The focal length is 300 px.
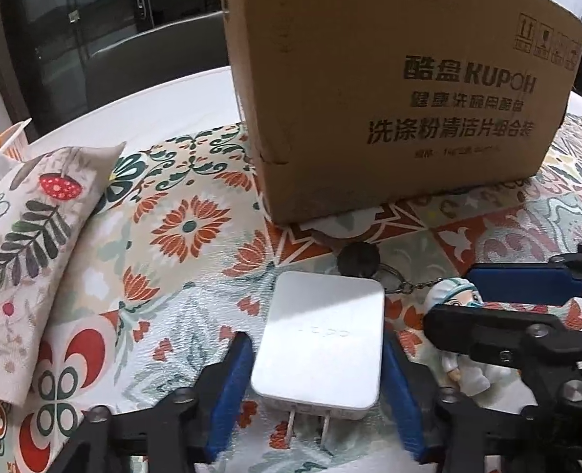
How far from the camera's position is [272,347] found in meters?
0.100

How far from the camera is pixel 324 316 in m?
0.107

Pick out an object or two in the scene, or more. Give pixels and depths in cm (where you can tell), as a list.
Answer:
- white plug charger (323, 346): 9.8 cm
- floral tissue pouch (10, 248)
- doll (458, 302)
- open cardboard box (397, 92): 12.1 cm

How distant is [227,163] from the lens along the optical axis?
0.230m

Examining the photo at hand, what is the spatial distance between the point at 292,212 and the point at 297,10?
10.3cm

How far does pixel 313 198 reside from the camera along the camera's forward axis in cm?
16.0

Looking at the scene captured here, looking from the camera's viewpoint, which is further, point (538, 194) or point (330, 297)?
point (538, 194)

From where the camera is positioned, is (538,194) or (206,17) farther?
(206,17)

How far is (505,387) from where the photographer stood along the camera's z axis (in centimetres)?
9.5

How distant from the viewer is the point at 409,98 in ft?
0.408

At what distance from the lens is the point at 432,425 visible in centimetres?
6.0

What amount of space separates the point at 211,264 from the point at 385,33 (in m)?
0.141

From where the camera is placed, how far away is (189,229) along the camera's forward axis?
0.595ft

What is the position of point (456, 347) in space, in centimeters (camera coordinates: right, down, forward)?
(6.0, 3.9, 9.1)

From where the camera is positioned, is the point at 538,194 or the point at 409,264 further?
the point at 538,194

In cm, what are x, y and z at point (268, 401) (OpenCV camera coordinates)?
(-0.9, 5.7, 9.3)

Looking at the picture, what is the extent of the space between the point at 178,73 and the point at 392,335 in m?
0.611

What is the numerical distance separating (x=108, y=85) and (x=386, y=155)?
24.39 inches
